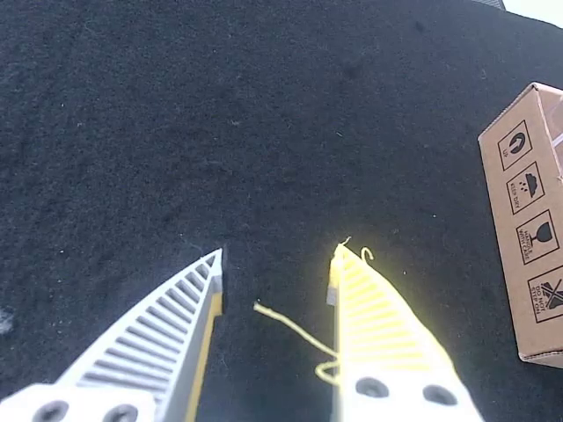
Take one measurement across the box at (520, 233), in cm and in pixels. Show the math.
Physical size: about 15.3 cm
Edge pixels: (520, 94), (520, 358)
Size in pixels = 358 - 94 = 264 px
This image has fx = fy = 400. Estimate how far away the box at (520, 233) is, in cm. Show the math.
Distance from the camera = focal length * physical size / size in pixels = 400 * 15.3 / 264 = 23.2 cm
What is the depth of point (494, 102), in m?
0.307
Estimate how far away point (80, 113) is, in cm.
22.2
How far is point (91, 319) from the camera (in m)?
0.171
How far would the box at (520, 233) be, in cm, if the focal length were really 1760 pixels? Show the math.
Distance from the camera = focal length * physical size / size in pixels = 1760 * 15.3 / 264 = 102.0 cm
